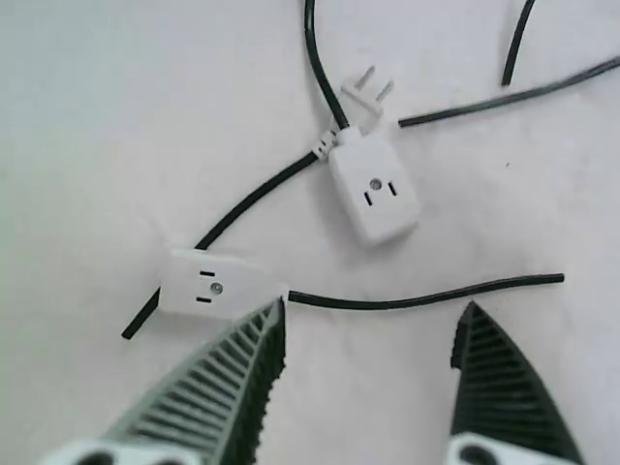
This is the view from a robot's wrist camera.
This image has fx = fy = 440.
Estimate the camera's range to point 401,420. Answer in mm. No need to be exact. Write numbers in words. -> One hundred ninety-three millimetres
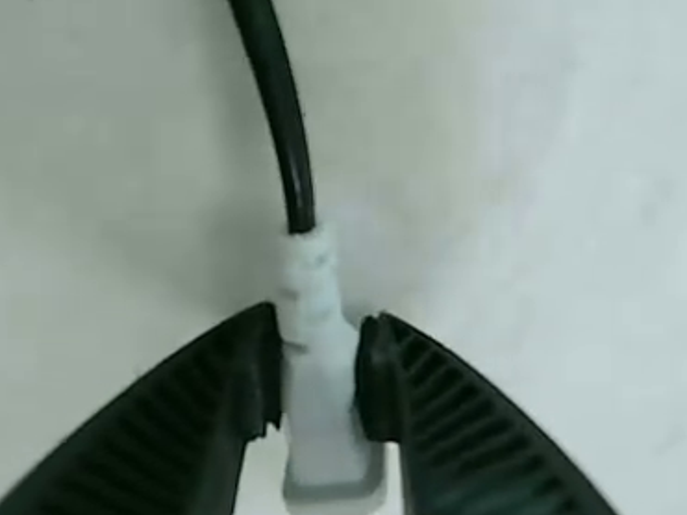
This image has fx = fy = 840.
Estimate the camera's range to point 278,356. Answer in mm. No need to be exact. Write numbers in words. -> One hundred twenty-four millimetres
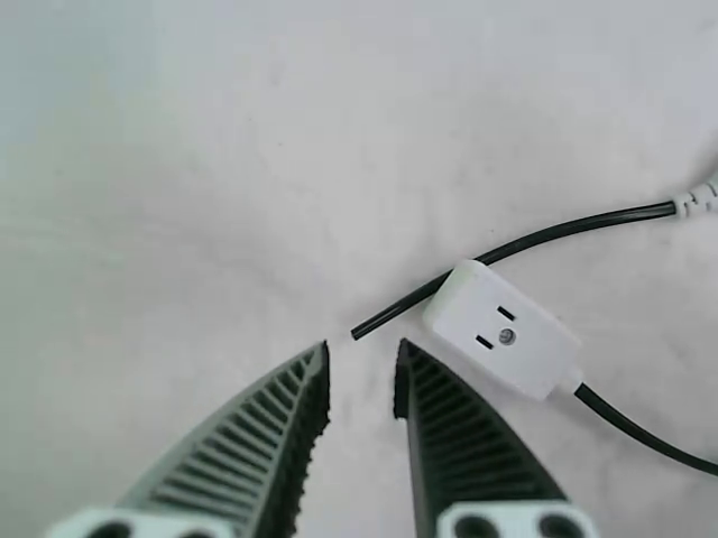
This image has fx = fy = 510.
Estimate the camera's range to point 445,343. Answer in mm. No need to be exact. Write numbers in words. -> One hundred sixty-one millimetres
